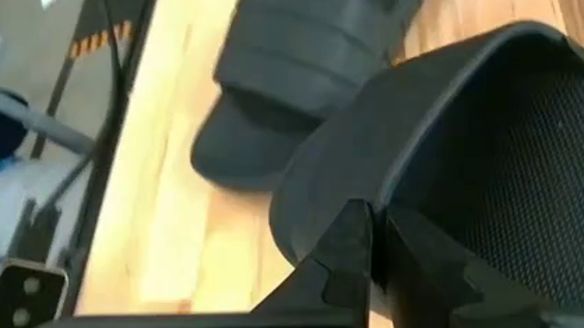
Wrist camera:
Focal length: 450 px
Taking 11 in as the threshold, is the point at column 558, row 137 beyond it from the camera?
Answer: nope
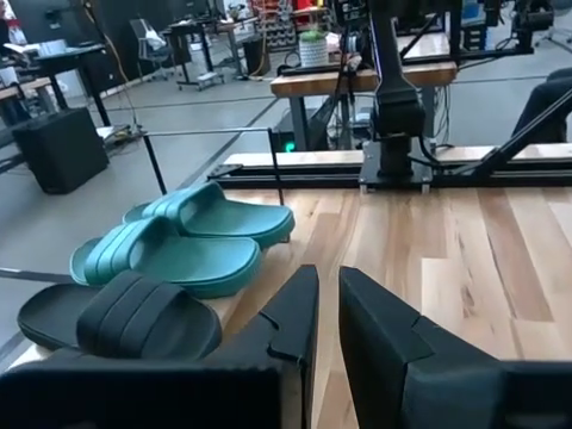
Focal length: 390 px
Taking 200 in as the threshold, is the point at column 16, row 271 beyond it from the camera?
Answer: nope
